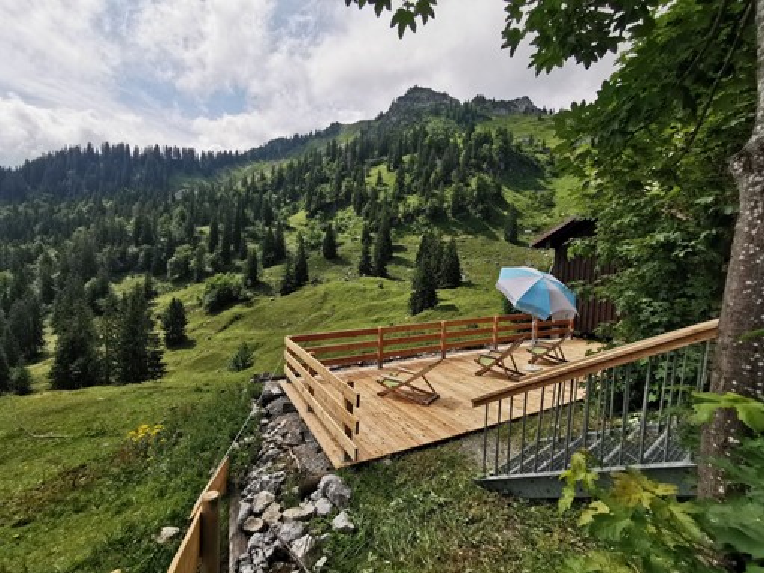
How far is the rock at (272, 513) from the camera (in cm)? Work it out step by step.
Edges: (279, 504), (265, 522)
Actual span ≈ 33.4 cm
Span in the image = √((279 − 265)² + (522 − 504)²) = 23 px
Focal length ≈ 410 px
Depth = focal length × actual span / span in the image = 410 × 33.4 / 23 = 595.4 cm
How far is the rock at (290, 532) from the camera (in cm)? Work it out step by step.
Edges: (278, 531), (306, 531)
Actual span ≈ 36.0 cm
Span in the image = 306 − 278 = 28 px
Depth = focal length × actual span / span in the image = 410 × 36.0 / 28 = 527.1 cm
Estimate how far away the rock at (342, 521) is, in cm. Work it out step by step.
Edges: (331, 524), (355, 524)
Actual span ≈ 29.9 cm
Span in the image = 355 − 331 = 24 px
Depth = focal length × actual span / span in the image = 410 × 29.9 / 24 = 510.8 cm
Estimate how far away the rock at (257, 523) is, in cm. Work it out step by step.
Edges: (243, 524), (268, 524)
Actual span ≈ 34.8 cm
Span in the image = 268 − 243 = 25 px
Depth = focal length × actual span / span in the image = 410 × 34.8 / 25 = 570.7 cm
